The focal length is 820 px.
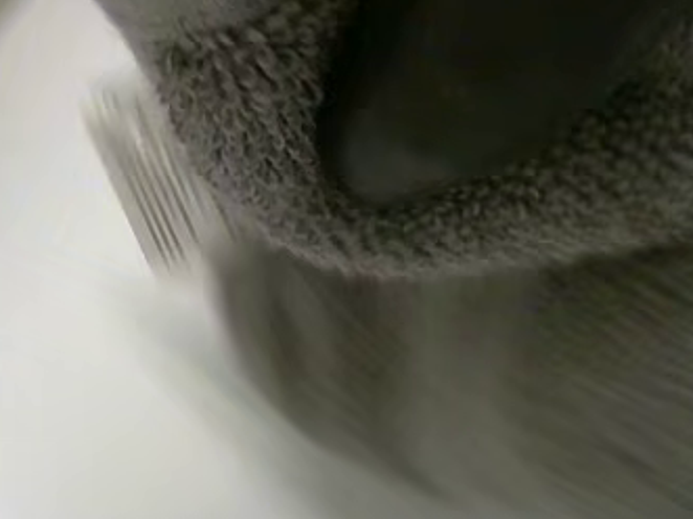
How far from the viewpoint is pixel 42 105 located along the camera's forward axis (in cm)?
51.1

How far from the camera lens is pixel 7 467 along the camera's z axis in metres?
0.346

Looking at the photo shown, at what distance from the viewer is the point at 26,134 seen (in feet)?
1.649

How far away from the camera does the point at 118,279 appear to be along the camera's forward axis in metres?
0.371

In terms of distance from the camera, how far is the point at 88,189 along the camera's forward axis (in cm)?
42.7

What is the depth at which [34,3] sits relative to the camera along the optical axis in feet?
2.032

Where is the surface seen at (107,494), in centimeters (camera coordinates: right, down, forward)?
(-9.0, 8.9, 30.7)

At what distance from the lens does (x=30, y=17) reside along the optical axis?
609mm

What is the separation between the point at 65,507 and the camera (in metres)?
0.314

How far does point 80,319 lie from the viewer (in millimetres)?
372
